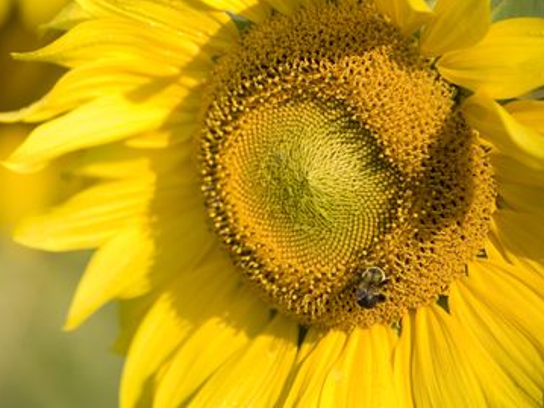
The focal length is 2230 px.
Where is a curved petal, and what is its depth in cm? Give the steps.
Location: (99, 126)
Opposite edges: (5, 163), (188, 94)
Apparent size = √((188 - 5)² + (163 - 94)²) = 196 px
Real size ≈ 7.8 cm
Depth = focal length × real size / apparent size = 2230 × 7.8 / 196 = 88.7 cm
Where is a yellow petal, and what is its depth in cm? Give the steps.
Location: (125, 47)
Opposite edges: (14, 55), (212, 52)
Apparent size = √((212 - 14)² + (55 - 52)²) = 198 px
Real size ≈ 7.9 cm
Depth = focal length × real size / apparent size = 2230 × 7.9 / 198 = 89.0 cm
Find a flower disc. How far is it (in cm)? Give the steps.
Location: (341, 167)
Opposite edges: (272, 18), (408, 307)
Apparent size = √((408 - 272)² + (307 - 18)²) = 319 px
Real size ≈ 12.2 cm
Depth = focal length × real size / apparent size = 2230 × 12.2 / 319 = 85.3 cm
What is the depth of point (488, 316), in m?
0.845
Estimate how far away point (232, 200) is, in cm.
88.5
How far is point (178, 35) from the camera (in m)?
0.884
